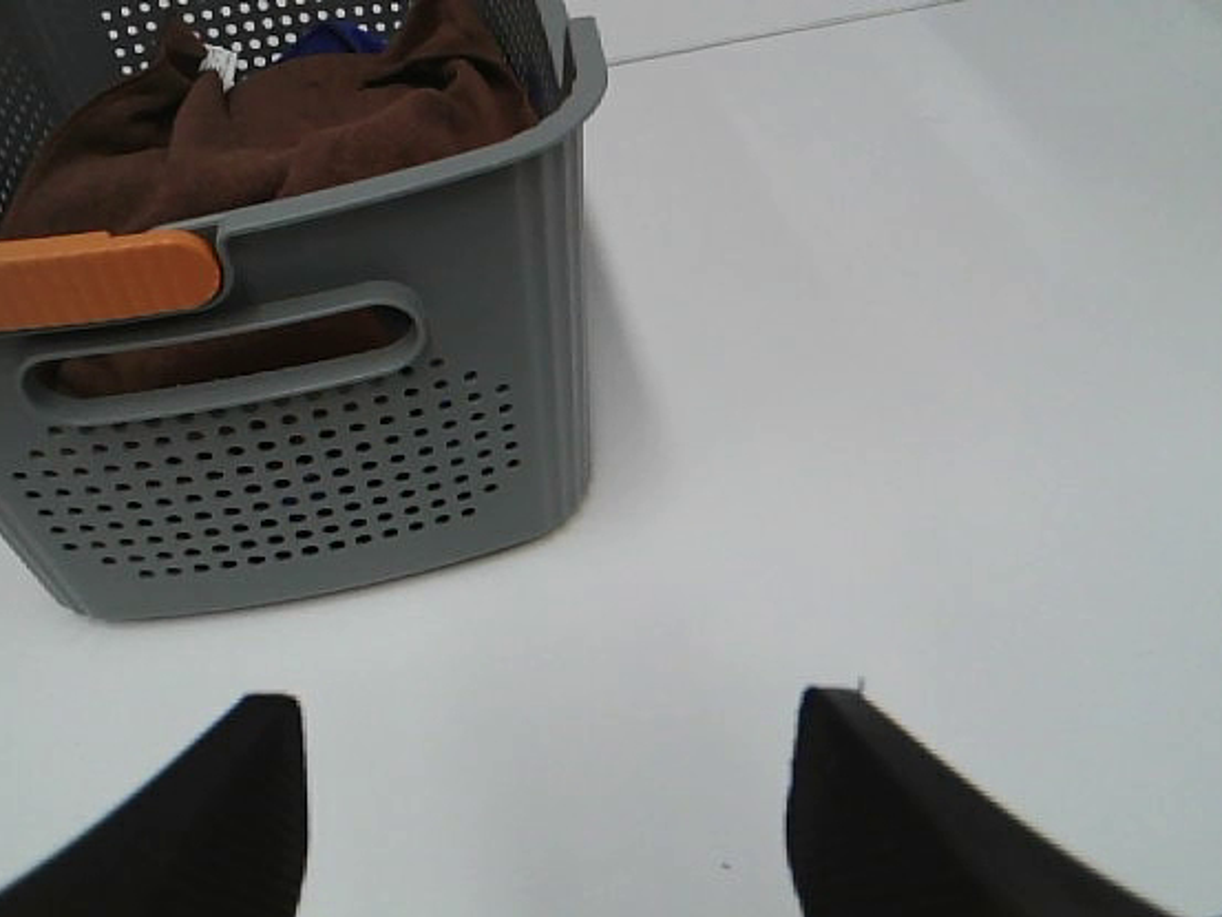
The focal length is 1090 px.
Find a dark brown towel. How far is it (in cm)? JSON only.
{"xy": [261, 120], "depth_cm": 50.0}
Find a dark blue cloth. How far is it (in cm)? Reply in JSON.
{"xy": [330, 40], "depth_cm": 61.9}
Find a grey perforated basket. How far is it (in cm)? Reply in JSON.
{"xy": [306, 454], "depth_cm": 37.8}
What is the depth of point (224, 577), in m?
0.426
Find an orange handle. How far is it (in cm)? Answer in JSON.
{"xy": [27, 283], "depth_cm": 29.5}
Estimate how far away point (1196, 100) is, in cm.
63.1
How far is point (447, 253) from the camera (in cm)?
32.6
